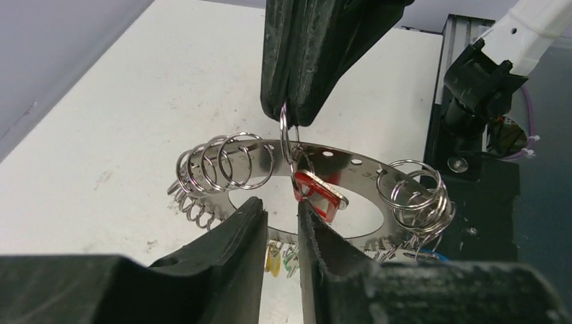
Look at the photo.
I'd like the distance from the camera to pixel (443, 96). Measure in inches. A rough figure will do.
The depth is 22 inches.
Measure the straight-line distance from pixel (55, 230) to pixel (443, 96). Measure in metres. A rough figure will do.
0.68 metres
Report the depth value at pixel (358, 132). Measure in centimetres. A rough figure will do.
Estimated at 53 centimetres.
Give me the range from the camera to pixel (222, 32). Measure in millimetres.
714 millimetres, roughly.
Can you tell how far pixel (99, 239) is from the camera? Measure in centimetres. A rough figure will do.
Approximately 47 centimetres.
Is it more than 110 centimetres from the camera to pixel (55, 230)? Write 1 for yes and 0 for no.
0
